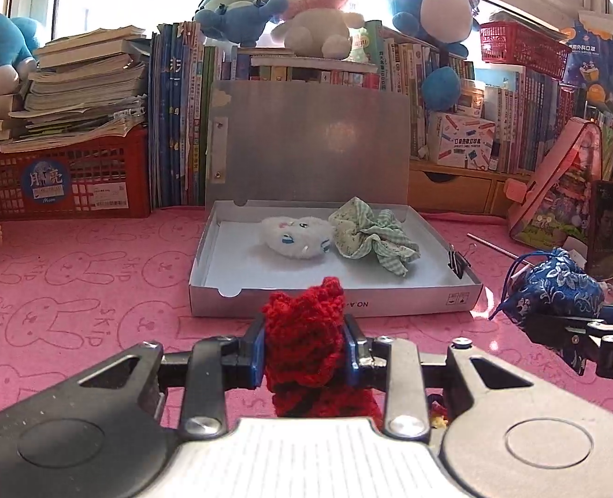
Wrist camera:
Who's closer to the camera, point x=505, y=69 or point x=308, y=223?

Point x=308, y=223

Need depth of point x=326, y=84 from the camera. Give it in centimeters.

49.9 cm

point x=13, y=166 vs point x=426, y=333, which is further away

Point x=13, y=166

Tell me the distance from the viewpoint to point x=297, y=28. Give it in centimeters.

50.3 cm

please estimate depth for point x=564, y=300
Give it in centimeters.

16.7 cm

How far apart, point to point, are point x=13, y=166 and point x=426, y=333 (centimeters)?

65.8 cm

